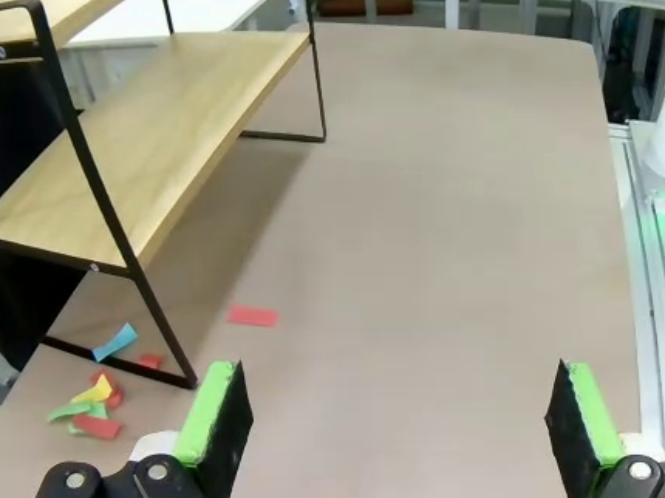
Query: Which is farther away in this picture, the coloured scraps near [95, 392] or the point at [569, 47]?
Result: point at [569, 47]
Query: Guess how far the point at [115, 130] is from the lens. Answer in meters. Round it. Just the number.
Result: 0.53
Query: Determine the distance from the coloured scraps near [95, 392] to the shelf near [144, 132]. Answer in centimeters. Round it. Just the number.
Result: 26
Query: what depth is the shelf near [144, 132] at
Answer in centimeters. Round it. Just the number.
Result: 53
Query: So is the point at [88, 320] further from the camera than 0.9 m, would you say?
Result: No.
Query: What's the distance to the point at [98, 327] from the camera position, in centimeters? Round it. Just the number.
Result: 57
